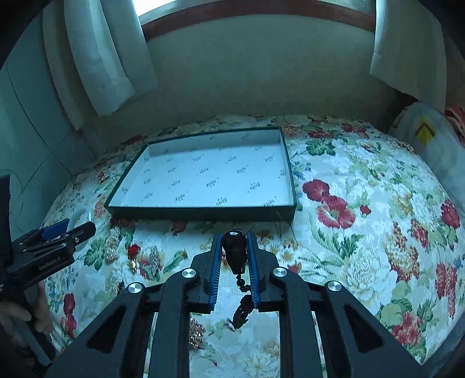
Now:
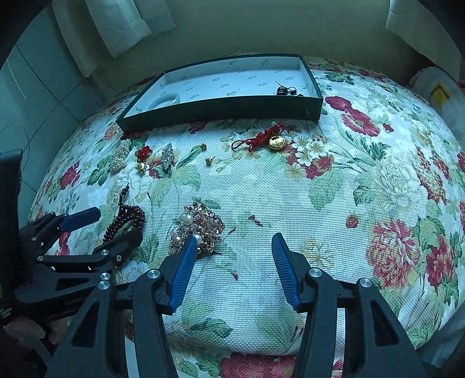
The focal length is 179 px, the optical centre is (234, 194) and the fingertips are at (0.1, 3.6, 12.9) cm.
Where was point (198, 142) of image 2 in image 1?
[180, 247]
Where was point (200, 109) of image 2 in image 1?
[180, 212]
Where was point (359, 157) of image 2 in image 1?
[327, 260]
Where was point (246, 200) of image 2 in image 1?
[222, 310]
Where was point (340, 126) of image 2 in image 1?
[314, 223]
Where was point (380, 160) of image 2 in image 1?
[349, 257]
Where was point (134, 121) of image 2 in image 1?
[121, 211]
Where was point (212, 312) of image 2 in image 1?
out of view
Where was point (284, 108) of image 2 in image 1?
[258, 215]
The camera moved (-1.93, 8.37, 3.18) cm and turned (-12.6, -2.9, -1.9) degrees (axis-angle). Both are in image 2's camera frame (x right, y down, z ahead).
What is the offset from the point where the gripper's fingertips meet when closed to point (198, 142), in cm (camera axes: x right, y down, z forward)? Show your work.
Match in image 1: (180, 247)
Lens distortion: too large to triangulate
Depth by eye ≈ 21.6 cm
Right of the camera ≈ -4.5 cm
Down from the camera ≈ -6.5 cm
Offset = (right, down, depth) - fingertips = (-4.5, -6.5, 21.6) - (0.1, 3.6, 12.9) = (-4.6, -10.1, 8.7) cm
Between the fingers? no
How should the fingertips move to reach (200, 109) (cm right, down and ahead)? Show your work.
Match in image 1: (180, 212)
Lens distortion: too large to triangulate
Depth by eye ≈ 21.8 cm
Right of the camera ≈ -4.5 cm
Down from the camera ≈ -11.4 cm
Offset = (right, down, depth) - fingertips = (-4.5, -11.4, 21.8) - (0.1, 3.6, 12.9) = (-4.6, -15.0, 8.9) cm
Between the fingers? no
